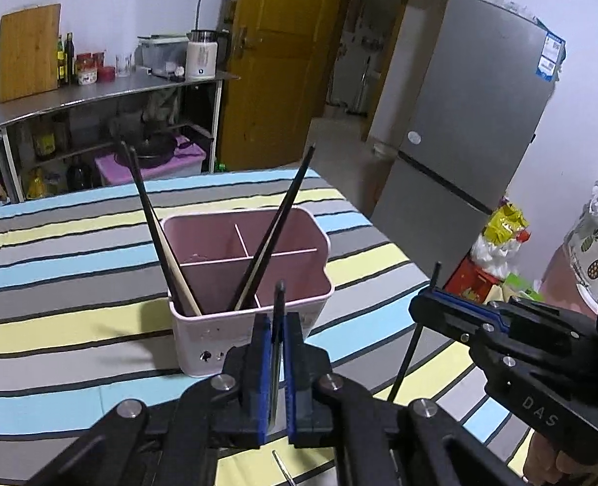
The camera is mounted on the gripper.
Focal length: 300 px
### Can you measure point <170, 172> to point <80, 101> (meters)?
around 0.575 m

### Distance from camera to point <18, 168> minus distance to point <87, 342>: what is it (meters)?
around 0.618 m

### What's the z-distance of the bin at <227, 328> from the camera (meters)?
around 0.245 m

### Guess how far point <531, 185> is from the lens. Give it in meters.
around 1.268 m

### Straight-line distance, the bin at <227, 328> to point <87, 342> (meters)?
around 0.179 m

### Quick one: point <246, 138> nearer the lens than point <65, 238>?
no

